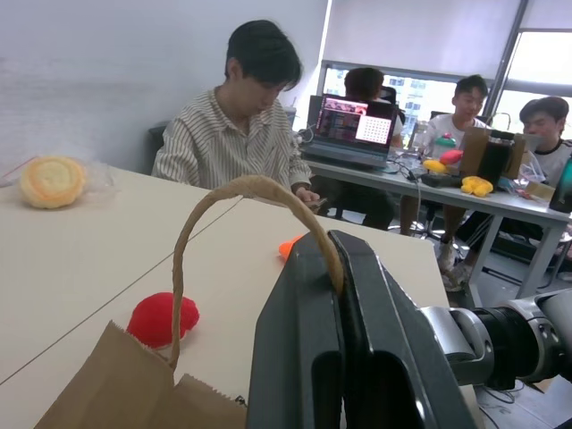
**Question:** Distance of the spot at <333, 239> from the lens? Use mm. A rough figure will do.
**Answer:** 83 mm.

**Question:** Looking at this photo, would you say the spot at <45, 348> is nearer to the camera than the spot at <281, 126>? Reply YES or NO.
**Answer:** YES.

**Question:** How much distance separates the camera from the spot at <269, 63>? Use mm. A rough figure will do.
**Answer:** 890 mm.

**Question:** Next: depth of the spot at <301, 180> minus depth of the spot at <291, 71>. Use mm. A rough figure will do.
**Answer:** 202 mm.

**Question:** the depth at the spot at <538, 263>? Use mm. A rough figure will do.
**Answer:** 1119 mm.

